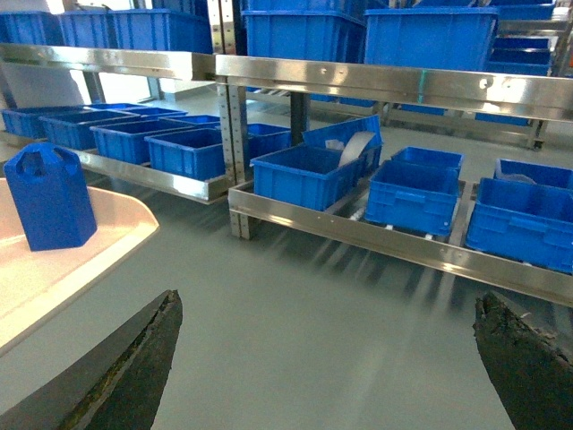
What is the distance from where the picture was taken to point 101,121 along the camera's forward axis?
2.177m

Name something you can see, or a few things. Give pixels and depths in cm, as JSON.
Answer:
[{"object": "tray", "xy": [62, 277], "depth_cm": 27.0}]

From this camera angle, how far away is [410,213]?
1.341 metres

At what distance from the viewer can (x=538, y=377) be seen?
0.251 ft

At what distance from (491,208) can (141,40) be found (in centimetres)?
153.5

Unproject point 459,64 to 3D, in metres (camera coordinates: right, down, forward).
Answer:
(0.468, -0.446, 1.009)

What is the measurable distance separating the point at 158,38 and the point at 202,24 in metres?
0.219

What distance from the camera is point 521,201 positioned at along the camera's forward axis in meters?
1.485

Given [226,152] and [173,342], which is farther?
[226,152]

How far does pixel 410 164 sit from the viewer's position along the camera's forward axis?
5.578ft

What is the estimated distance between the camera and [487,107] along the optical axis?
3.247 ft

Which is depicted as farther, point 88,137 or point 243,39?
point 88,137

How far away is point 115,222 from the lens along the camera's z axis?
13.32 inches

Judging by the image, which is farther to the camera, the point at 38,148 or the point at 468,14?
the point at 468,14

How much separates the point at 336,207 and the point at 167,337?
142.4 centimetres

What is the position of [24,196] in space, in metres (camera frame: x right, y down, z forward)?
(-0.217, -0.020, 0.286)

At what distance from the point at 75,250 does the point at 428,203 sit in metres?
1.207

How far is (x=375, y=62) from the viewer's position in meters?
1.100
